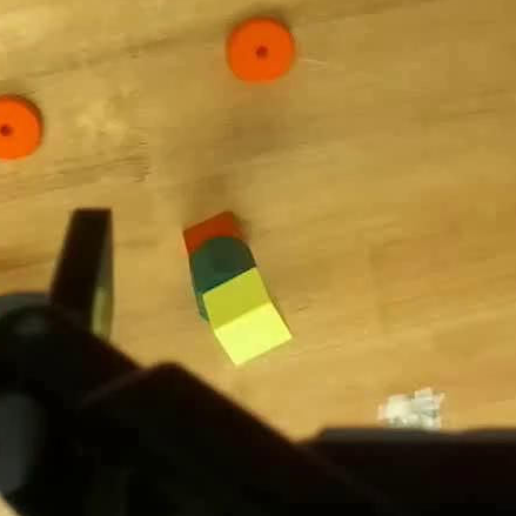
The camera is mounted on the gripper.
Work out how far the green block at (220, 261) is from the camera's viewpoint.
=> Approx. 48.2 centimetres
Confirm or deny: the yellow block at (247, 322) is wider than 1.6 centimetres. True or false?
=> True
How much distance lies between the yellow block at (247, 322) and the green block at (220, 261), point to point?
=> Approx. 4.7 centimetres
